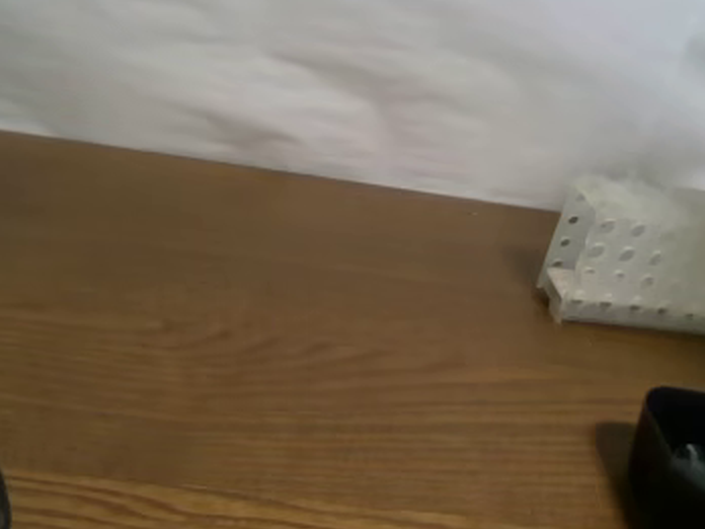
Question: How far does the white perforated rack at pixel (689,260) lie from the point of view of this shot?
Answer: Maybe 458mm.

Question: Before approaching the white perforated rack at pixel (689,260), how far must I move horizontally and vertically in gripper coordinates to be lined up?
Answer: Move 235mm to the right and 132mm down.

